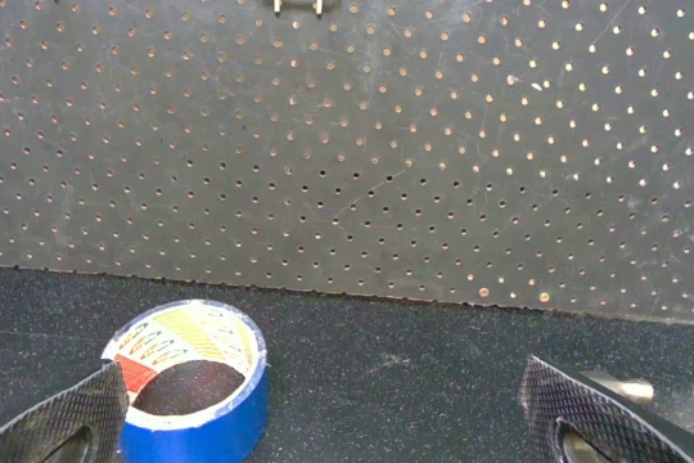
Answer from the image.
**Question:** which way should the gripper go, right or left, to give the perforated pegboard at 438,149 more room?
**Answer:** Left

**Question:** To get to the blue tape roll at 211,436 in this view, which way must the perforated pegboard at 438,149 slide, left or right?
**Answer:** Left

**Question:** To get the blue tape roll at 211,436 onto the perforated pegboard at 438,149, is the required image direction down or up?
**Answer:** Up

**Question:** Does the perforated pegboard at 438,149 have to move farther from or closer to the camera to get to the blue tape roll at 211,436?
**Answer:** Closer

